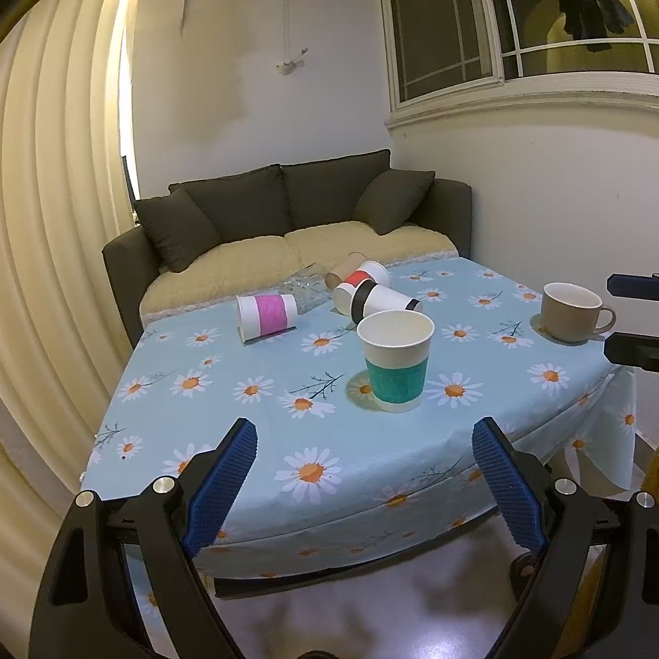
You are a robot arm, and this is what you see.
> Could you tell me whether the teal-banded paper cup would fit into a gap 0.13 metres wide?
Yes
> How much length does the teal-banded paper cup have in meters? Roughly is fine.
Approx. 0.11 metres
